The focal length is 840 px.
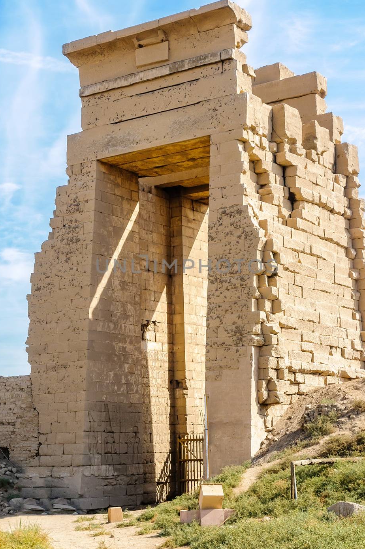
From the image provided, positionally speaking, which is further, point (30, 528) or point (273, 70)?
point (273, 70)

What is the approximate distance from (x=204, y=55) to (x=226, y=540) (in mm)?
9608

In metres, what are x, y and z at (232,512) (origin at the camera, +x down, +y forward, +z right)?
(3.23, 11.48, 0.68)

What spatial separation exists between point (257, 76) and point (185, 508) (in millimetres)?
11175

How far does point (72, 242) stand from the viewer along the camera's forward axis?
17.3m

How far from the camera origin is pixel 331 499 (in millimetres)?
10968

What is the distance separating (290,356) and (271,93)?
6.91 m

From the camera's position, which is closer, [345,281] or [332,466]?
[332,466]

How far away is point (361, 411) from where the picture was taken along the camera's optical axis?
13941 mm

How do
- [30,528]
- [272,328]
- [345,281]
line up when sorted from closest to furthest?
[30,528], [272,328], [345,281]

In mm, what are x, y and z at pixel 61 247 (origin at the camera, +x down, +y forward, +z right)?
(-553, 17363, -2485)

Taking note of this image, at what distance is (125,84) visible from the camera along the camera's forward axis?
17.3 m

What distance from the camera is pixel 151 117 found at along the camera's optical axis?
16886 millimetres

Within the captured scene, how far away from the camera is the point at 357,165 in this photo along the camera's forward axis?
784 inches

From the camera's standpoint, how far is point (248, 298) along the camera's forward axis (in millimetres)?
14956

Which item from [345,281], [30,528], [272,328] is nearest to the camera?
[30,528]

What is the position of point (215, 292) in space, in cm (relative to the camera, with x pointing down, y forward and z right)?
(33, 1536, 59)

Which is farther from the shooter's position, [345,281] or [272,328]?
[345,281]

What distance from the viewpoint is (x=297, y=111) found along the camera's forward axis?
57.5ft

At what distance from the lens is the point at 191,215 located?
20327 mm

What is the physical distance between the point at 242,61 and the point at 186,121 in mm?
1574

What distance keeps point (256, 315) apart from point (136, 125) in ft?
16.1

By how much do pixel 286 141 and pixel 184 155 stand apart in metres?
2.10
